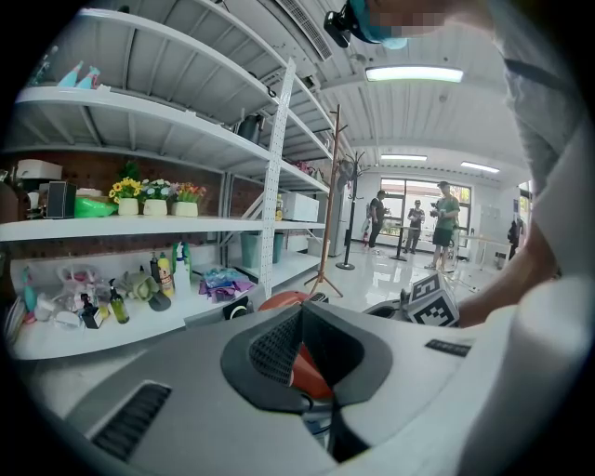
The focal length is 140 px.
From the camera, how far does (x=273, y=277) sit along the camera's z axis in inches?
42.34

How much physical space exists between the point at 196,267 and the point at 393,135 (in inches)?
170.24

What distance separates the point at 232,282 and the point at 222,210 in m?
0.677

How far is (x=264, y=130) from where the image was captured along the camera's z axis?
1.101 m

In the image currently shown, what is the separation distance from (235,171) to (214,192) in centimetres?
27.2

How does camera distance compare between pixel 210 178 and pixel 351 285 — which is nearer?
pixel 210 178

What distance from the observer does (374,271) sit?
6.473 ft

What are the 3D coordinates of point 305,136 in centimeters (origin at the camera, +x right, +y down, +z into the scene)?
(4.0, -98.0, 115.8)

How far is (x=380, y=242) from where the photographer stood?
4849 millimetres

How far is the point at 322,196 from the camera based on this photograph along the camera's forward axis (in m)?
2.530

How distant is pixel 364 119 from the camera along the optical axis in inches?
87.54

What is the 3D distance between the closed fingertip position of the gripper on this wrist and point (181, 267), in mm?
777

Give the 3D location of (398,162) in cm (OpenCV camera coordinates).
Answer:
(330.3, -262.3, 386.3)

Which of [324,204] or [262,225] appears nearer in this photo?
[262,225]

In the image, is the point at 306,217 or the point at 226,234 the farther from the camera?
the point at 306,217

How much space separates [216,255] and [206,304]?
26.29 inches

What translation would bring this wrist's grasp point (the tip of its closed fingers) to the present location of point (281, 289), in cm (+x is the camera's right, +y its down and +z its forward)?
(-18.9, 40.7, 111.8)

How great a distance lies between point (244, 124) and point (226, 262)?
1129 millimetres

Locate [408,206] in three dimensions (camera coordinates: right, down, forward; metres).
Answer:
(3.928, -1.185, 4.342)

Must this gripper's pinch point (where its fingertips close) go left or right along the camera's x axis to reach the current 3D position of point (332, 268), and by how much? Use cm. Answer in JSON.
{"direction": "right", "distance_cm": 43.1}

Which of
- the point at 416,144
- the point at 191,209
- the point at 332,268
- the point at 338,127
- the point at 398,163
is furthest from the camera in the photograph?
the point at 398,163

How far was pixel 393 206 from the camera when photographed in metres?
4.636

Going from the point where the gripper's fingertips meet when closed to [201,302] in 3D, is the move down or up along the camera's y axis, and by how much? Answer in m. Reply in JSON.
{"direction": "down", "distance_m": 0.282}

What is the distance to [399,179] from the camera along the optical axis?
439.0 centimetres

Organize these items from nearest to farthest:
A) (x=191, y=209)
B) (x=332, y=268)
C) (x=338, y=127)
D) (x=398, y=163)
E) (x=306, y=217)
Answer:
(x=191, y=209) < (x=338, y=127) < (x=306, y=217) < (x=332, y=268) < (x=398, y=163)

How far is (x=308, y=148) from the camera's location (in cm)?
139.8

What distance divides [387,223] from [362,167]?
2.304 m
